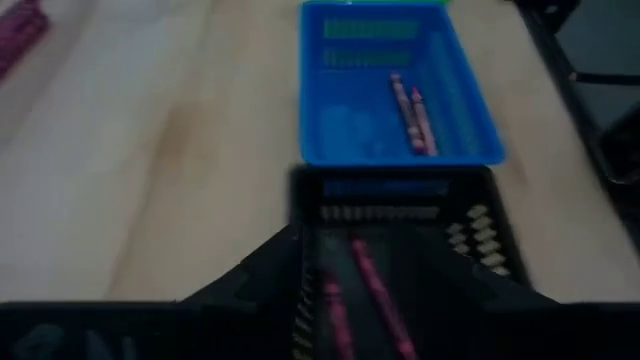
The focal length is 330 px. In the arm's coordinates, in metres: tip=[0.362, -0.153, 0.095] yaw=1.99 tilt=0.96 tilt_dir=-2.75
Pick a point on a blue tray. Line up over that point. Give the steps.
Blue tray: at (365, 39)
Going straight down, the gripper lands at: (333, 308)
Offset right in the image ≈ 0.027 m
Offset up in the image ≈ 0.204 m
Image right, in the arm's axes = (cos(yaw), sin(yaw)) = (cos(1.99), sin(1.99)) = (-0.407, 0.913)
Image up, in the arm's axes = (-sin(yaw), cos(yaw)) = (-0.913, -0.407)
Move = offset right × image right + offset up × image up = 0.027 × (-0.407, 0.913) + 0.204 × (-0.913, -0.407) = (-0.197, -0.058) m
Goal = tip + move = (0.362, -0.153) + (-0.197, -0.058) = (0.165, -0.211) m
Distance to move = √((-0.197)² + (-0.058)²) = 0.205 m
Lined up already (within 0.02 m)? 0.205 ≥ 0.02, so no
